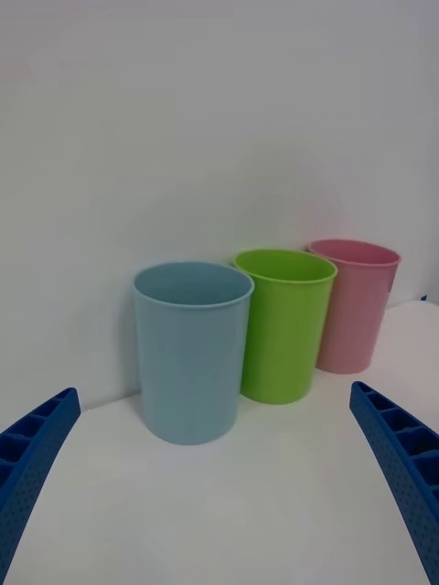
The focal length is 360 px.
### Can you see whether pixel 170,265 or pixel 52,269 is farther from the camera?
Pixel 170,265

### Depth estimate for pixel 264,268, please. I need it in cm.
64.8 cm

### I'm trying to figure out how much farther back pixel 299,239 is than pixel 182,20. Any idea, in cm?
23.7 cm

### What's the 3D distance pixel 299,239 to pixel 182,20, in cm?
39.4 cm

